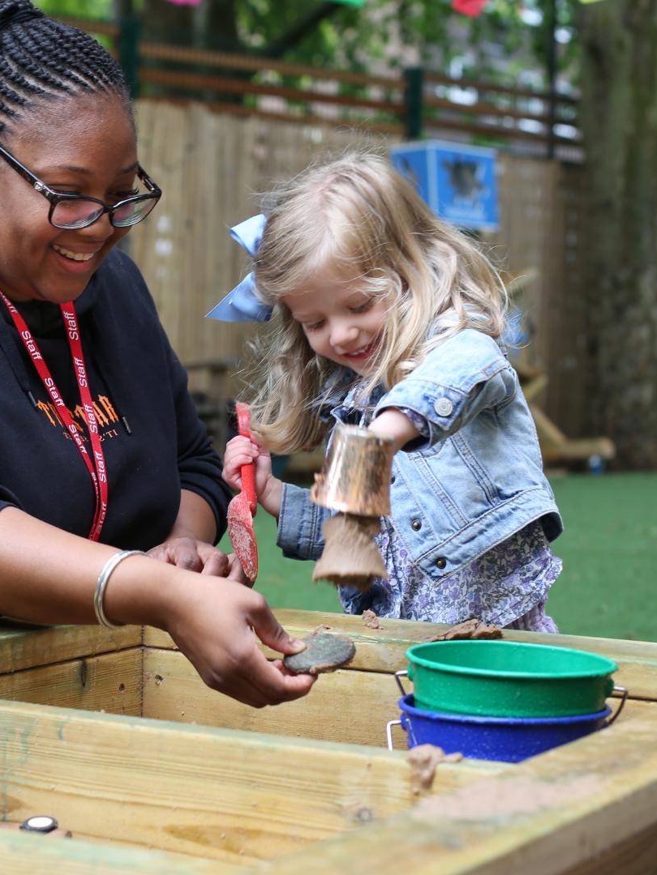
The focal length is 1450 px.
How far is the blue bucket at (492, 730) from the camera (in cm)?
166.6
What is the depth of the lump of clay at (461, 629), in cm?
205.5
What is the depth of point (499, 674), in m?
1.67
